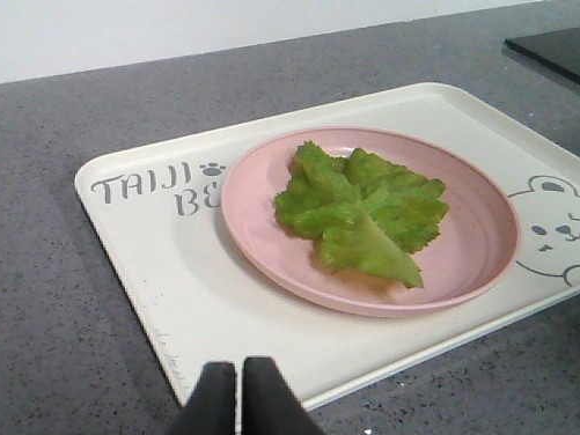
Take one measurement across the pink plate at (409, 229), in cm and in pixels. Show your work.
Physical span ≈ 19.2 cm
Edges: (223, 192), (515, 251)
Apparent span = √((515 − 223)² + (251 − 192)²) = 298 px
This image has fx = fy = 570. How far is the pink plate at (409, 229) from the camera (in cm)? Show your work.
Distance = focal length × physical span / apparent span = 570 × 19.2 / 298 = 36.7 cm
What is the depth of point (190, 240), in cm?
39.6
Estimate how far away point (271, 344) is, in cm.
33.0
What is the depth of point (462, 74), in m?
0.619
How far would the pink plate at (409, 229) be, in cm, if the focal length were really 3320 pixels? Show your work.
Distance = focal length × physical span / apparent span = 3320 × 19.2 / 298 = 213.9 cm
